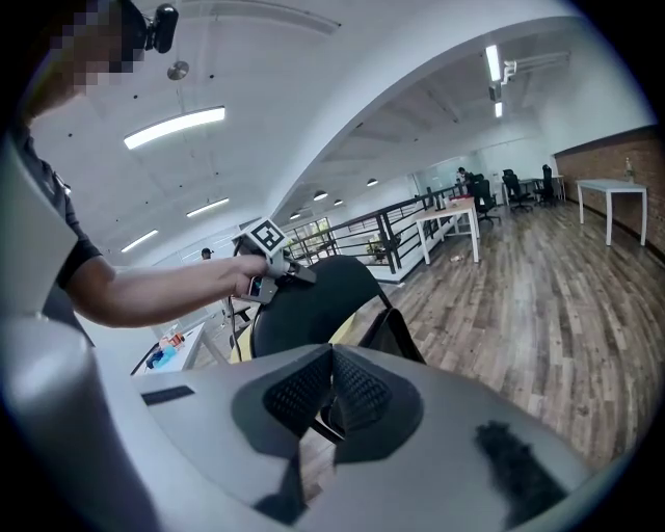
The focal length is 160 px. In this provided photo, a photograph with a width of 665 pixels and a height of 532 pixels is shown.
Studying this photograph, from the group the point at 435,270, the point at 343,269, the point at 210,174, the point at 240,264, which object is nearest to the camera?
the point at 240,264

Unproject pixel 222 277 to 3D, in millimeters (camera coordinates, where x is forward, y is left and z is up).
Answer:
(244, 203, -23)

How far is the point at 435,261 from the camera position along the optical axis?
2181 millimetres

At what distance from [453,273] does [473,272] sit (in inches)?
9.59

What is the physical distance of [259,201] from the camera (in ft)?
16.467

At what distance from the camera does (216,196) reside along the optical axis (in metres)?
4.150

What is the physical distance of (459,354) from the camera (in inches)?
31.13

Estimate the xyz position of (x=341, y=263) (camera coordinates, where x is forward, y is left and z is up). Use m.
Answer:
(0.445, -0.016, 0.005)

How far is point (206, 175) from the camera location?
3191mm

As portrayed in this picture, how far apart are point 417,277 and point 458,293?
665 millimetres

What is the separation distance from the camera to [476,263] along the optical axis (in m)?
1.638

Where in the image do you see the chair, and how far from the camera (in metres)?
(312, 296), 0.365 metres

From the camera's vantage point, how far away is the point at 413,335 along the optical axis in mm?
1145

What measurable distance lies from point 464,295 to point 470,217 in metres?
0.986

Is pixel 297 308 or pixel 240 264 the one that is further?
pixel 297 308

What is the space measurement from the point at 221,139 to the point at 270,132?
108.7cm

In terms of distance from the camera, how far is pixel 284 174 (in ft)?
10.549

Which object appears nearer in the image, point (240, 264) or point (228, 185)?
point (240, 264)
